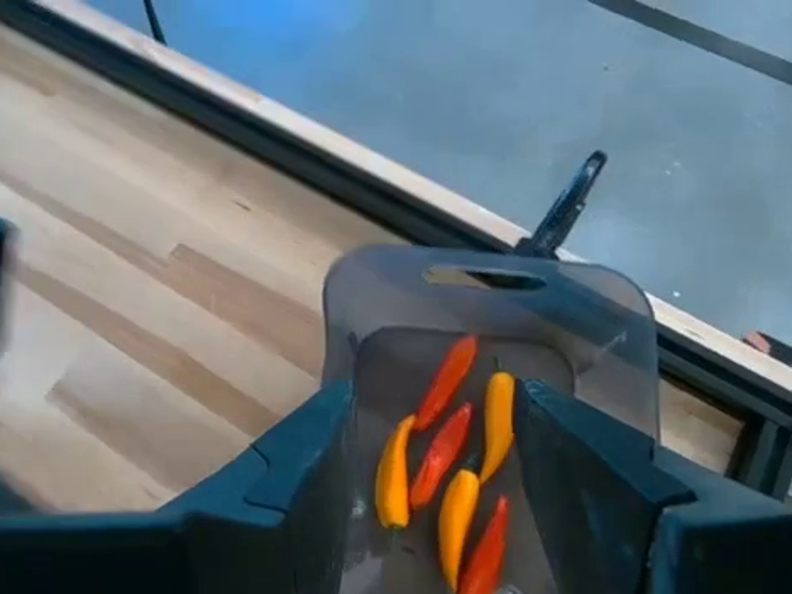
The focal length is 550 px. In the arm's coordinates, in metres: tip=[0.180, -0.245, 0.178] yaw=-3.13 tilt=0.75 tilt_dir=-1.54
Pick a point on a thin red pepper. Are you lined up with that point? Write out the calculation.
Thin red pepper: at (449, 439)
Going straight down, the gripper lands at: (421, 476)
Gap right in the picture ≈ 0.014 m
Gap up in the picture ≈ 0.019 m
Picture right, in the arm's axes = (cos(yaw), sin(yaw)) = (cos(-3.13), sin(-3.13)) = (-1.000, -0.012)
Picture up, in the arm's axes = (-sin(yaw), cos(yaw)) = (0.012, -1.000)
Move = gap right · picture right + gap up · picture up = 0.014 · (-1.000, -0.012) + 0.019 · (0.012, -1.000) = (-0.014, -0.019) m
New position = tip + move = (0.180, -0.245) + (-0.014, -0.019) = (0.166, -0.264) m
Length of the move = √((-0.014)² + (-0.019)²) = 0.024 m
Lined up (within 0.02 m)? 0.024 ≥ 0.02, so no
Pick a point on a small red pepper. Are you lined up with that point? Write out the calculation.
Small red pepper: at (479, 581)
Going straight down, the gripper lands at: (421, 476)
Gap right in the picture ≈ 0.026 m
Gap up in the picture ≈ -0.046 m
Picture right, in the arm's axes = (cos(yaw), sin(yaw)) = (cos(-3.13), sin(-3.13)) = (-1.000, -0.012)
Picture up, in the arm's axes = (-sin(yaw), cos(yaw)) = (0.012, -1.000)
Move = gap right · picture right + gap up · picture up = 0.026 · (-1.000, -0.012) + (-0.046) · (0.012, -1.000) = (-0.027, 0.046) m
New position = tip + move = (0.180, -0.245) + (-0.027, 0.046) = (0.153, -0.199) m
Length of the move = √((-0.027)² + 0.046²) = 0.053 m
Lined up (within 0.02 m)? 0.053 ≥ 0.02, so no
